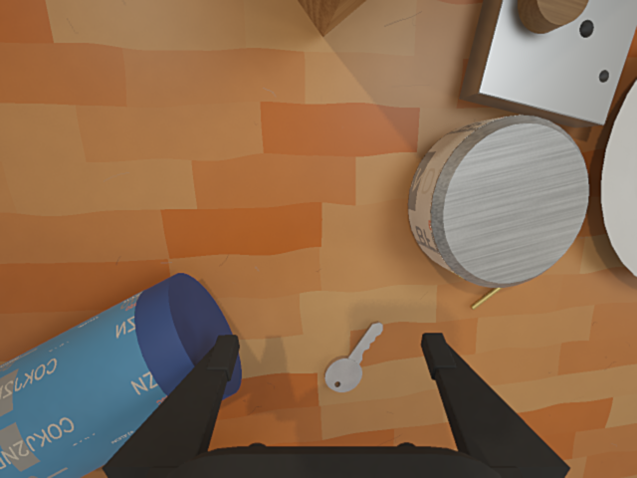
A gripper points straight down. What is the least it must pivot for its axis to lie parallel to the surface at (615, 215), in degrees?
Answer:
72 degrees.
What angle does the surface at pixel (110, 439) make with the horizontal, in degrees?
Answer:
19 degrees.
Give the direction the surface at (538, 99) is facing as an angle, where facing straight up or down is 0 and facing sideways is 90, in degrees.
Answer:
0 degrees.
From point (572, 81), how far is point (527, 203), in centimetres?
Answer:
7 centimetres.
